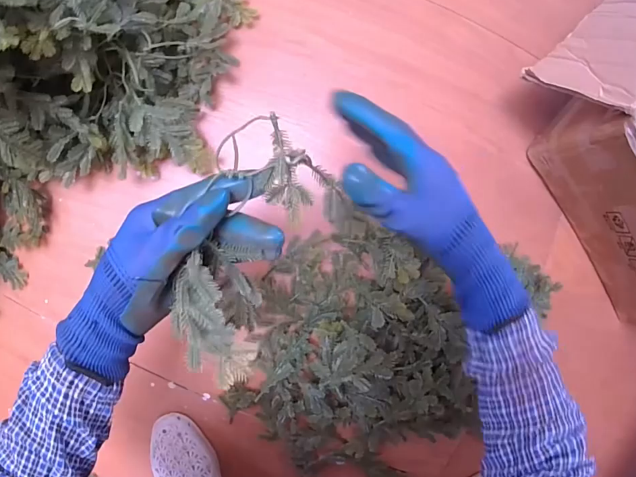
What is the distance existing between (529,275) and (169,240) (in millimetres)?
442

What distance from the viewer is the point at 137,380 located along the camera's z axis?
49.5cm

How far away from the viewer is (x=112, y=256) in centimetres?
26.3

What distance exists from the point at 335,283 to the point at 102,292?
275mm

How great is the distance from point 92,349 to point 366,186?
0.219 m

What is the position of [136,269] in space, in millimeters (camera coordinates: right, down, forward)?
(-120, 19, 256)

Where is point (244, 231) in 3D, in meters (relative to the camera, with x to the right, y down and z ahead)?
(-0.053, -0.005, 0.297)

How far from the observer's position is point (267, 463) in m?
0.491

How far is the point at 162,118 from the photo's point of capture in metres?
0.413

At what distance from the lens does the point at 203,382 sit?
49.2 centimetres

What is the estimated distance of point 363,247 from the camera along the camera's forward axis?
458 millimetres

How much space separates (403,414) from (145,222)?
1.095 ft

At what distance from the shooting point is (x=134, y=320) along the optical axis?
27.0cm

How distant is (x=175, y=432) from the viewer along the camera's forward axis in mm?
466

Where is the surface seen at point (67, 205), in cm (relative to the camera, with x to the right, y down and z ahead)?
(-33.2, -5.1, 48.5)

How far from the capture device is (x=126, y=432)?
500 millimetres
